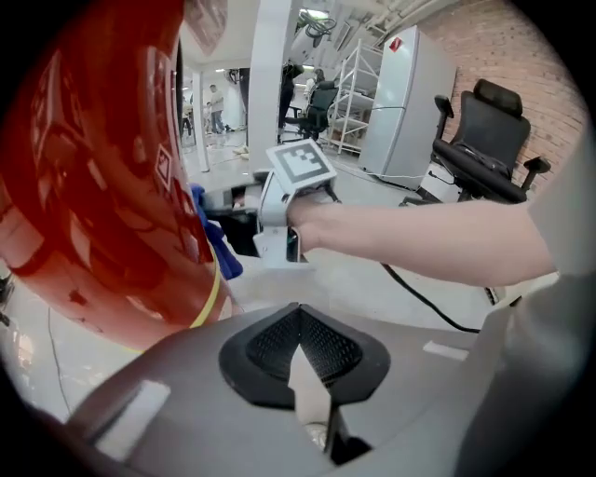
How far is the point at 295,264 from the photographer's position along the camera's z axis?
149 mm

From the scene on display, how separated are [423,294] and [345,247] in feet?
1.349

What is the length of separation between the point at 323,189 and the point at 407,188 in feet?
5.149

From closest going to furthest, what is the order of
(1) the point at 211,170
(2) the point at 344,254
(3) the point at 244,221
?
(3) the point at 244,221 → (2) the point at 344,254 → (1) the point at 211,170

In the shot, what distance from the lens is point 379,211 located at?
5.76 inches

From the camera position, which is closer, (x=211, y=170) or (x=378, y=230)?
(x=378, y=230)

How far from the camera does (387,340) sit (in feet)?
0.788

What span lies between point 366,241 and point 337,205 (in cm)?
5.5

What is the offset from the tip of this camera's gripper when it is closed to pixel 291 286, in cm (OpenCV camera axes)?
(-1.9, 6.9, 21.9)

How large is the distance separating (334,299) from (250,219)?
0.268 meters

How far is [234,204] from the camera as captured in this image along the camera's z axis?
154 mm

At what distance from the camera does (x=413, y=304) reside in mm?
308

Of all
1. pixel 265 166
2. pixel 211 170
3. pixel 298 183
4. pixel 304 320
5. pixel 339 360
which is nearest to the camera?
pixel 339 360

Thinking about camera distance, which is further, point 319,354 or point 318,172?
point 318,172

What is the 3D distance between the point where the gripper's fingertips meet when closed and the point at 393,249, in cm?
10.9

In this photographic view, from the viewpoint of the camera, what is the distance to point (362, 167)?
140.6cm

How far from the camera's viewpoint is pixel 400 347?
0.744ft

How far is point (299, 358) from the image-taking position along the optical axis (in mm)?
214

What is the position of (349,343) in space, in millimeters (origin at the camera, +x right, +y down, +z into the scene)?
(27, 56, 60)

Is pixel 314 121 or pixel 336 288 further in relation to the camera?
pixel 314 121

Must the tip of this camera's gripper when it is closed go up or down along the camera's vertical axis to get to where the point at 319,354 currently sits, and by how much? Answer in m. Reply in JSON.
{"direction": "down", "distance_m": 0.029}

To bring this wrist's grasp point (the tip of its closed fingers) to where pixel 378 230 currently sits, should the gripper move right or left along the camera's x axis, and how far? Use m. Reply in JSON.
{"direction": "right", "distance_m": 0.081}

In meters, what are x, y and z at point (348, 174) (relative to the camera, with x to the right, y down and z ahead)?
(0.472, -0.556, 1.175)

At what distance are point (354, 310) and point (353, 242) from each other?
9.01 inches

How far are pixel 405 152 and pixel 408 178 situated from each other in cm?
26.8

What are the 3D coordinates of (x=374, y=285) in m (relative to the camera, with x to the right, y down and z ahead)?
(0.217, 0.138, 0.351)

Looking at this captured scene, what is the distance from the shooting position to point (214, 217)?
0.553 feet
